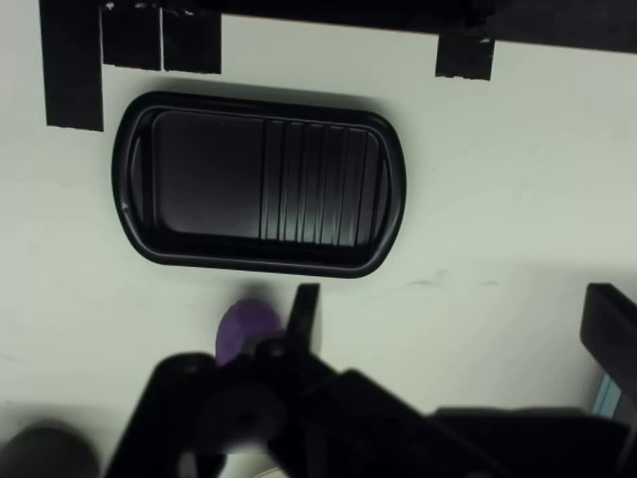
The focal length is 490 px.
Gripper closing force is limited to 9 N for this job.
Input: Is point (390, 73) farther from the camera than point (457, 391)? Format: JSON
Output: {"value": false}
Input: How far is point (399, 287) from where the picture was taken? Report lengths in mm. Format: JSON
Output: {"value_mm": 489}
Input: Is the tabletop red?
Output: No, it's whitish.
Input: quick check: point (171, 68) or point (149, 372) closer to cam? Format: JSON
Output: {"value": "point (171, 68)"}
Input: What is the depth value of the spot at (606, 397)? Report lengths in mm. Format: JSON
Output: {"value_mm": 472}
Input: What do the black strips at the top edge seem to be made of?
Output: Black tape
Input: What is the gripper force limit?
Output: 9 N
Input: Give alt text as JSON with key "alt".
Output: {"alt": "A black tray with a ridged section on a pale surface, with a purple object partly hidden behind a dark gripper"}
